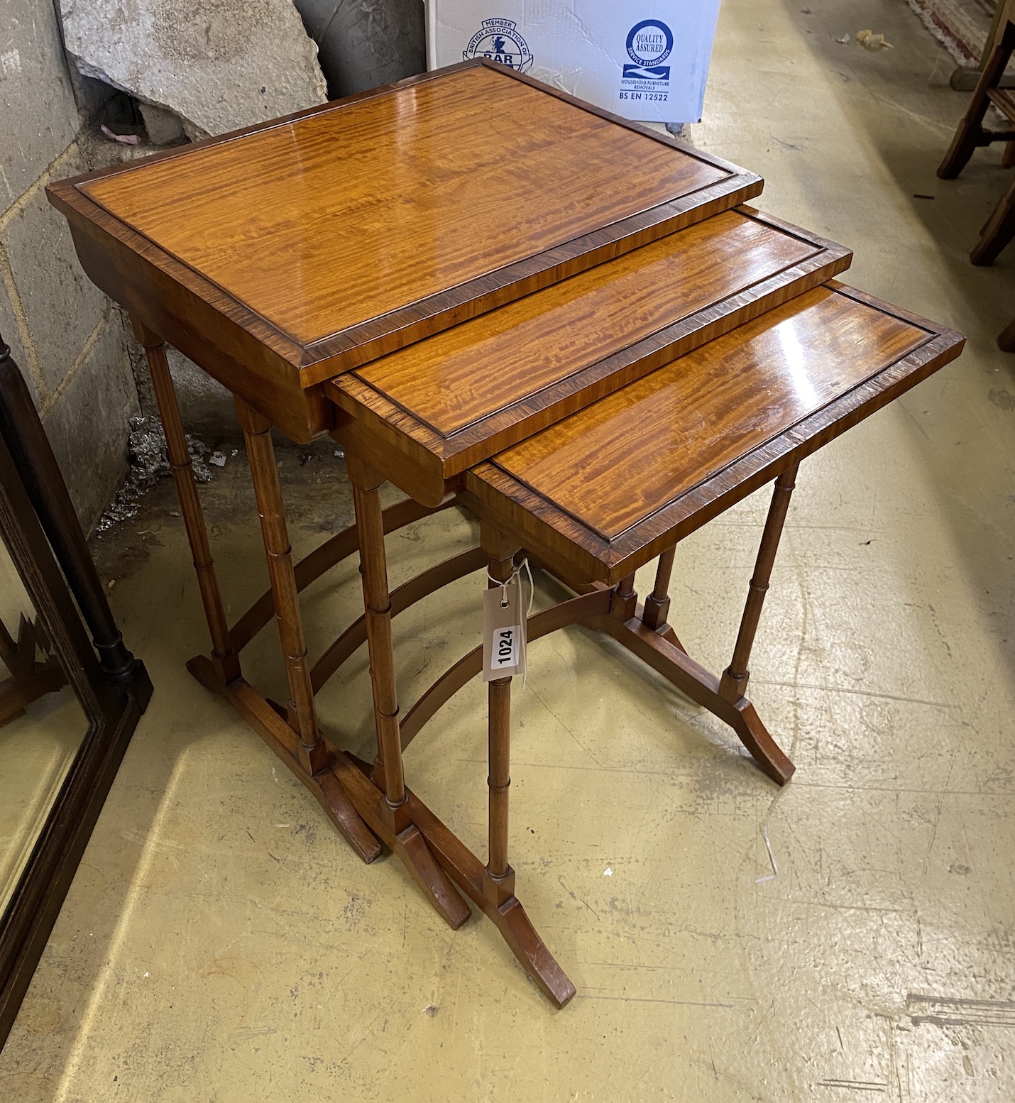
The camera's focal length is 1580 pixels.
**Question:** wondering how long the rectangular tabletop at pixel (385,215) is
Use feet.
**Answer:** 1.9 ft

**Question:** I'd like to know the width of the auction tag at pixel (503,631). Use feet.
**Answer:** 0.1 ft

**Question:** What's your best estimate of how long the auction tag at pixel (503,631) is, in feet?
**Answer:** 0.3 ft

